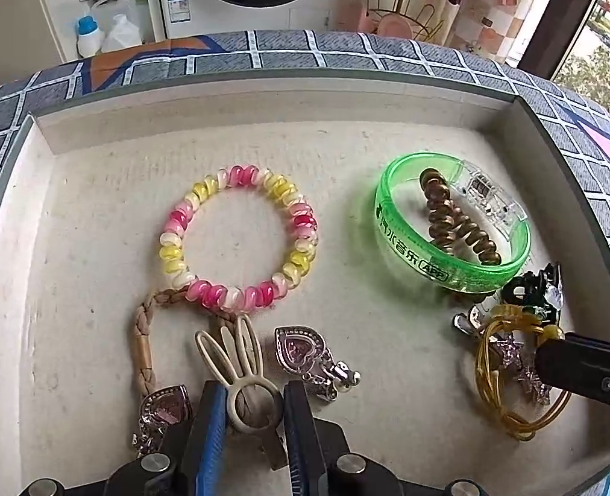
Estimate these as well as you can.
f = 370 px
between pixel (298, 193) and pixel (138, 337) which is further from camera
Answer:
Pixel (298, 193).
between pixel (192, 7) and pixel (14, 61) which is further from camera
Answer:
Pixel (192, 7).
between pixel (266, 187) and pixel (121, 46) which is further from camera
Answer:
Pixel (121, 46).
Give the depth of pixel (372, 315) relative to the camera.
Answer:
0.147 metres.
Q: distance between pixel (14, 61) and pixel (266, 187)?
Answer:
1.008 metres.
